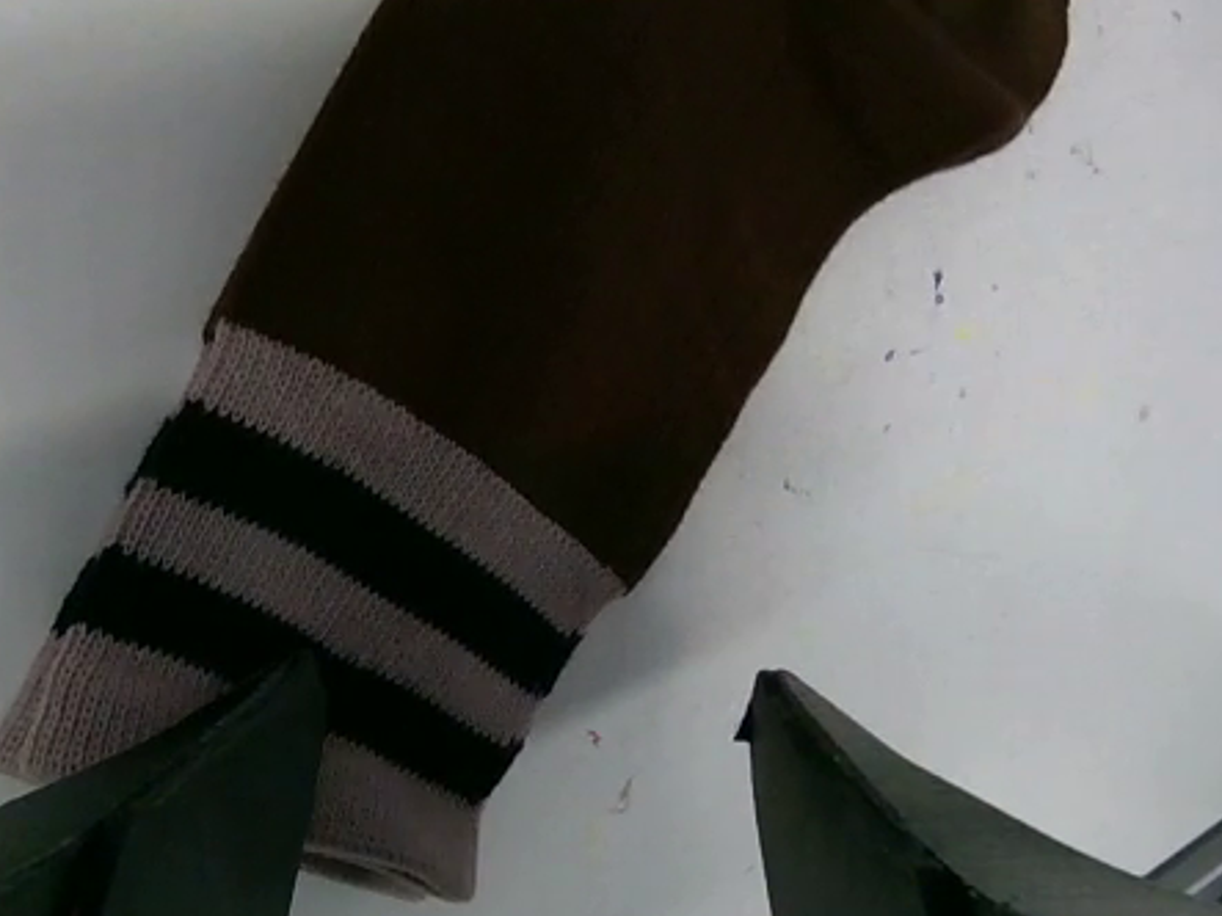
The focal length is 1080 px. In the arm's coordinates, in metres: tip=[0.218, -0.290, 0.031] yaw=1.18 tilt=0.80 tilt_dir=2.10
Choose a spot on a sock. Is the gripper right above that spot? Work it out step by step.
Sock: at (613, 114)
Going straight down, the gripper lands at: (483, 656)
Error right in the picture ≈ 0.021 m
Error up in the picture ≈ 0.077 m
Picture right, in the arm's axes = (cos(yaw), sin(yaw)) = (cos(1.18), sin(1.18)) = (0.381, 0.925)
Picture up, in the arm's axes = (-sin(yaw), cos(yaw)) = (-0.925, 0.381)
Move = error right · picture right + error up · picture up = 0.021 · (0.381, 0.925) + 0.077 · (-0.925, 0.381) = (-0.063, 0.049) m
New position = tip + move = (0.218, -0.290) + (-0.063, 0.049) = (0.155, -0.241) m
Length of the move = √((-0.063)² + 0.049²) = 0.080 m
Lined up (within 0.02 m)? 0.080 ≥ 0.02, so no
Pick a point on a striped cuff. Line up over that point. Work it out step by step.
Striped cuff: at (293, 514)
Going straight down, the gripper lands at: (483, 656)
Error right in the picture ≈ -0.027 m
Error up in the picture ≈ 0.024 m
Picture right, in the arm's axes = (cos(yaw), sin(yaw)) = (cos(1.18), sin(1.18)) = (0.381, 0.925)
Picture up, in the arm's axes = (-sin(yaw), cos(yaw)) = (-0.925, 0.381)
Move = error right · picture right + error up · picture up = -0.027 · (0.381, 0.925) + 0.024 · (-0.925, 0.381) = (-0.032, -0.016) m
New position = tip + move = (0.218, -0.290) + (-0.032, -0.016) = (0.186, -0.306) m
Length of the move = √((-0.032)² + (-0.016)²) = 0.036 m
Already lined up (within 0.02 m)? 0.036 ≥ 0.02, so no
